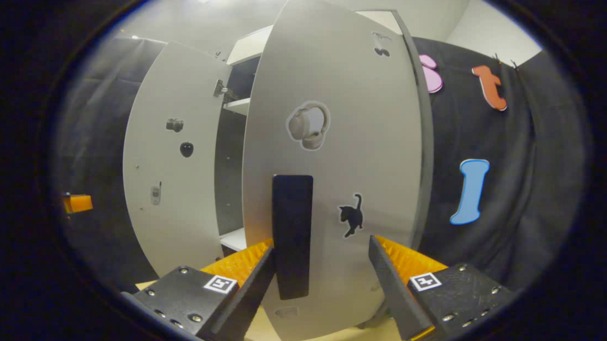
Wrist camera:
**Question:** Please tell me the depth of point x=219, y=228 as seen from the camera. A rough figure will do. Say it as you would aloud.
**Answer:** four hundred thirty-five millimetres

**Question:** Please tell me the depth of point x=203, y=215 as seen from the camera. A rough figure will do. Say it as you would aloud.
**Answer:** three hundred seventy-one millimetres

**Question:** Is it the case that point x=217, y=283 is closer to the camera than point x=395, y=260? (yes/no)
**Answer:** yes

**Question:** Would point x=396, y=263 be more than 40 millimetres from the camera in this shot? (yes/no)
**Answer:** yes

